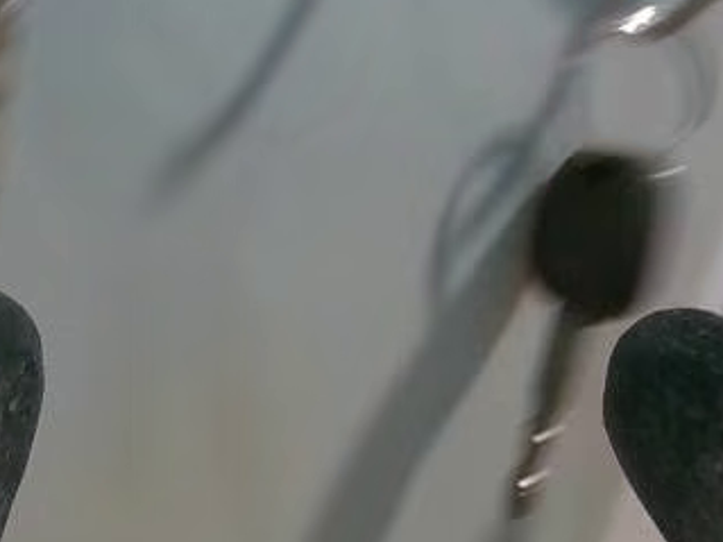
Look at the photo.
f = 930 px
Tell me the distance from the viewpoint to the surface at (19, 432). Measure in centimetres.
9.1 cm
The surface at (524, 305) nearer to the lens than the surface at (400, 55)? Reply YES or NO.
NO
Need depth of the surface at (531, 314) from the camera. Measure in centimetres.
21.2 cm
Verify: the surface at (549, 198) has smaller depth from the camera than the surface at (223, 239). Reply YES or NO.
NO
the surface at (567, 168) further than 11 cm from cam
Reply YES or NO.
YES
